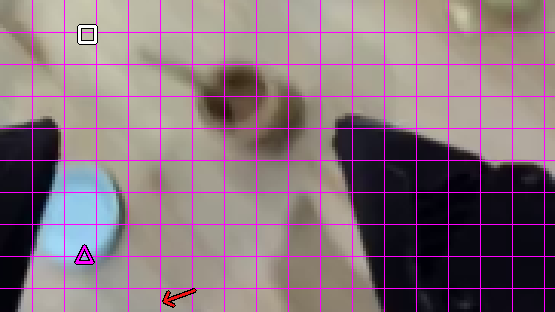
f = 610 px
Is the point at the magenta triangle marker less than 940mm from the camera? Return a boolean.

true

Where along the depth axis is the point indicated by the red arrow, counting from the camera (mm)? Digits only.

466

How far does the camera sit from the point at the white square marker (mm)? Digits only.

507

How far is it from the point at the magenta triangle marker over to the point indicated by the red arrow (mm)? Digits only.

72

